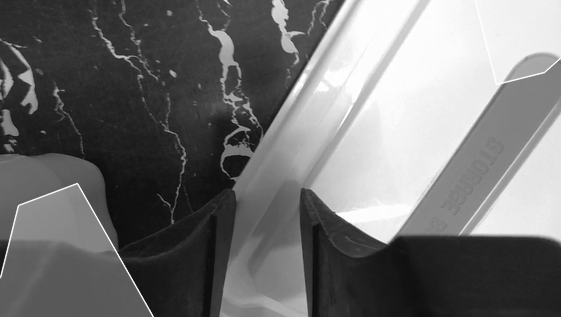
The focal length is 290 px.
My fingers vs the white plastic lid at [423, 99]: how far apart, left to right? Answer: 8.4 centimeters right
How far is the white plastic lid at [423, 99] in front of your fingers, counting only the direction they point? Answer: 3.8 centimeters
